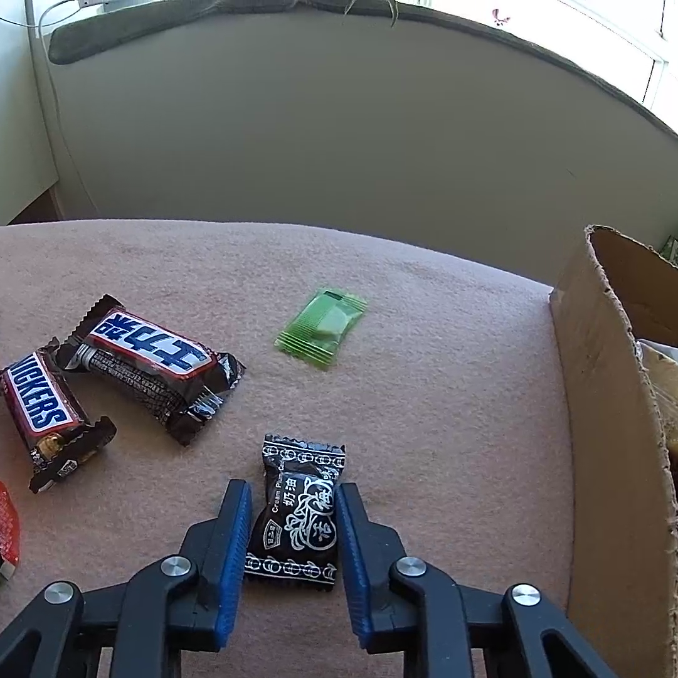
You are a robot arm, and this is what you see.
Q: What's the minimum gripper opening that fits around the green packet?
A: 0.023 m
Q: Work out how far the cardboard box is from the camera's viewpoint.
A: 0.101 m
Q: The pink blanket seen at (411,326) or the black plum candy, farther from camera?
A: the pink blanket
